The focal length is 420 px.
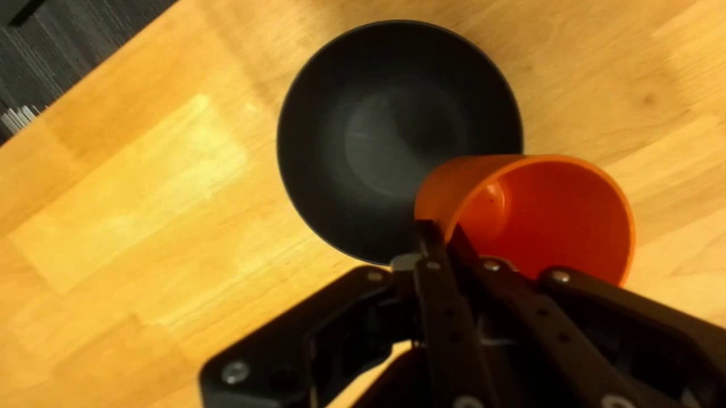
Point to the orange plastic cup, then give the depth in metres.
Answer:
(561,210), 0.203 metres

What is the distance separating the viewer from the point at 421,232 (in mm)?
157

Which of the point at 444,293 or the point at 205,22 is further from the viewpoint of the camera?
the point at 205,22

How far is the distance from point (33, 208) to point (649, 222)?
58.5 cm

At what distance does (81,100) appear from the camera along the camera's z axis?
38.7cm

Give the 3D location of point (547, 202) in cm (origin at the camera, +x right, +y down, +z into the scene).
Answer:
(9.3, -0.2, 21.2)

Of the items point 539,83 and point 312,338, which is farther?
point 539,83

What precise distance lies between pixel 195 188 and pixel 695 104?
0.429 metres

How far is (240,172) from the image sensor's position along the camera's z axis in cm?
38.8

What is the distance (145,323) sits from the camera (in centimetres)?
45.2

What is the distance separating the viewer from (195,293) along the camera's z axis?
0.434 m

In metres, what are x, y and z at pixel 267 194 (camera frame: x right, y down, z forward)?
(-0.091, -0.010, 0.391)

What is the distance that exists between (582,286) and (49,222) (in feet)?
1.632

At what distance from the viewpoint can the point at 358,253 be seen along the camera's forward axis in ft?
1.064

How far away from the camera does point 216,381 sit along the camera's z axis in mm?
81

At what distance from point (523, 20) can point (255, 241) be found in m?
0.303

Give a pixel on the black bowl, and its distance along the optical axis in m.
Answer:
[397, 68], 0.324 m

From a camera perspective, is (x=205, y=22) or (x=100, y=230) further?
(x=100, y=230)

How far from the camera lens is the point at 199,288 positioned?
0.431 meters
